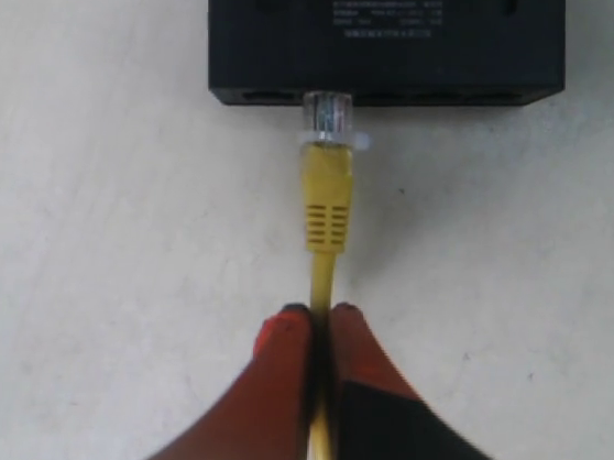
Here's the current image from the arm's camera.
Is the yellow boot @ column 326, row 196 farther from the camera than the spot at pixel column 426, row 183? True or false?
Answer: False.
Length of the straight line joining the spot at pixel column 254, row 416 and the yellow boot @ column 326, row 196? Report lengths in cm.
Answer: 5.4
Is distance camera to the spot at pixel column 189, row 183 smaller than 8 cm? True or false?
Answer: False.
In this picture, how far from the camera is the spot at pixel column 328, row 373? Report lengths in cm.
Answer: 10.1
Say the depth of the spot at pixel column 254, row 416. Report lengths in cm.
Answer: 7.5
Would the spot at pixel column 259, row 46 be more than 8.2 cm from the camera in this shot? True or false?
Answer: True.
